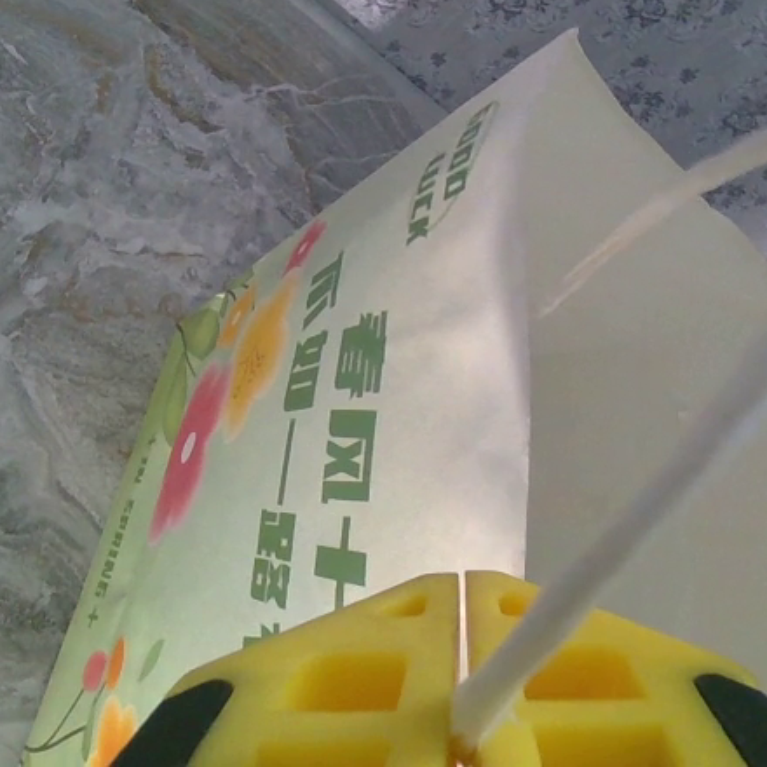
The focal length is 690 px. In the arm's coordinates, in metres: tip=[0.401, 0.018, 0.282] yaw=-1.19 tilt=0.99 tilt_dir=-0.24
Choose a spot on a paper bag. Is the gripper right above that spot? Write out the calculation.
Paper bag: pixel (366, 419)
Going straight down, the gripper lands at: (43, 574)
Offset right in the image ≈ 0.014 m
Offset up in the image ≈ 0.035 m
Image right, in the arm's axes = (cos(yaw), sin(yaw)) = (cos(-1.19), sin(-1.19)) = (0.372, -0.928)
Image up, in the arm's axes = (-sin(yaw), cos(yaw)) = (0.928, 0.372)
Move = offset right · image right + offset up · image up = 0.014 · (0.372, -0.928) + 0.035 · (0.928, 0.372) = (0.038, 0.000) m
Goal = tip + move = (0.401, 0.018) + (0.038, 0.000) = (0.439, 0.018) m
Distance to move = √(0.038² + 0.000²) = 0.038 m
Lined up (within 0.02 m)? 0.038 ≥ 0.02, so no
